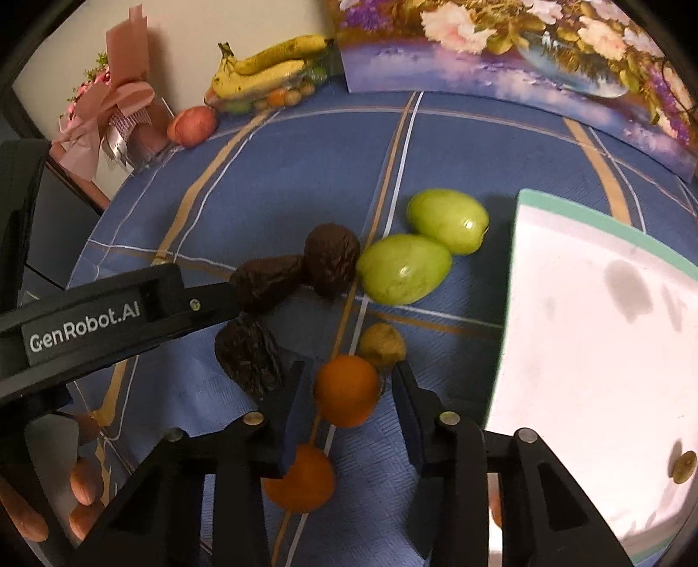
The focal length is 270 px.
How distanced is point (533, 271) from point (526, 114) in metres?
0.223

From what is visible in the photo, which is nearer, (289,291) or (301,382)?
(301,382)

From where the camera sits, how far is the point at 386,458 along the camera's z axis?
121mm

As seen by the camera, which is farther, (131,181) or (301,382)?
(131,181)

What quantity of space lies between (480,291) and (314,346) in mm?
104

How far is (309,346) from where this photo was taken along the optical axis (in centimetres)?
15.6

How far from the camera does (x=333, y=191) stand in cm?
20.1

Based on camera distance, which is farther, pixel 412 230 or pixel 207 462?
pixel 412 230

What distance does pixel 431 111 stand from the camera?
22.4cm

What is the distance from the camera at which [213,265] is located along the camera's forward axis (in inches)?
7.99

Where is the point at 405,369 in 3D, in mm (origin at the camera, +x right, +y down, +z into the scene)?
(24, 29, 106)

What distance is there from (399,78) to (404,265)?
29.0 centimetres

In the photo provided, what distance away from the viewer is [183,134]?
31.0 cm

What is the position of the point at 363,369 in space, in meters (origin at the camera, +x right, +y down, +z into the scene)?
(0.007, 0.032, 0.118)

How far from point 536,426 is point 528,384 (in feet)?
0.080

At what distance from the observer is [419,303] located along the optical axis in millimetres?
150

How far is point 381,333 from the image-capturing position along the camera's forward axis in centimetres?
13.2
